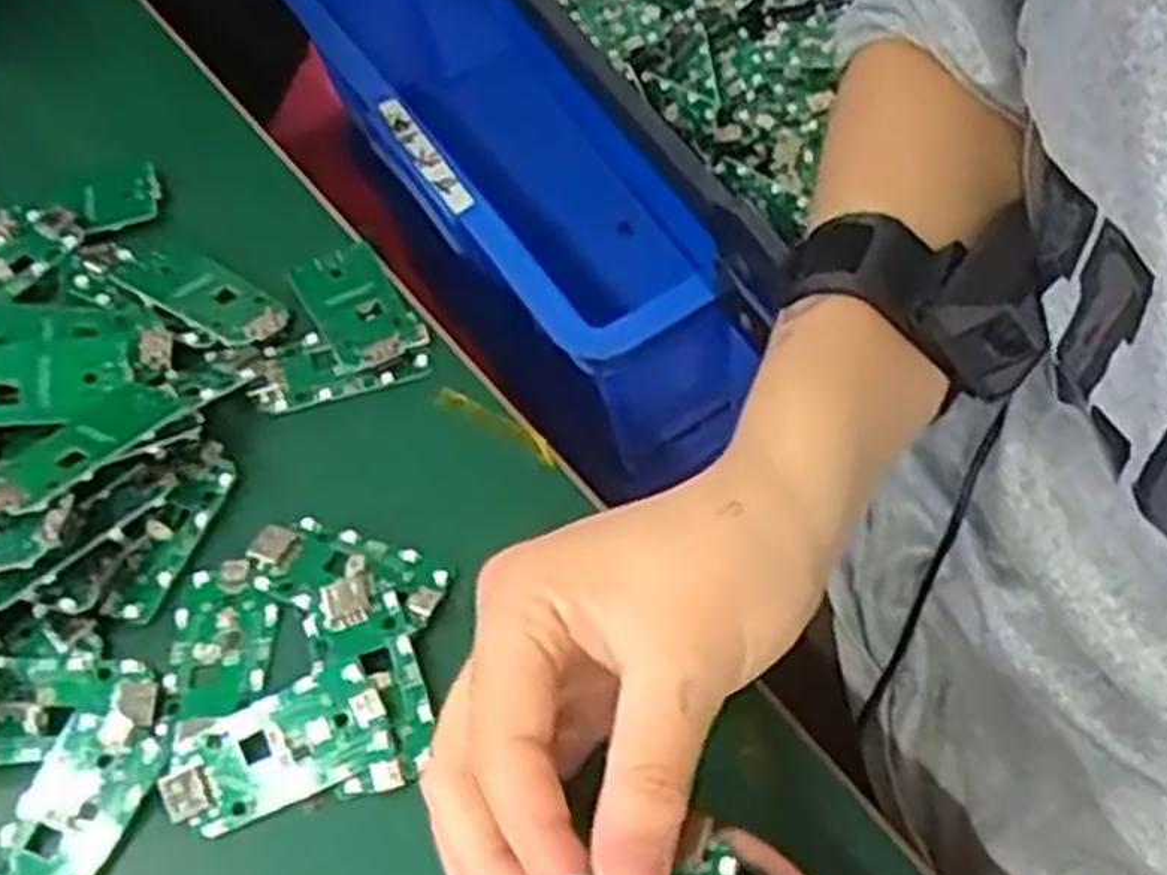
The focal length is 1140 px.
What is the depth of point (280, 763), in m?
0.324
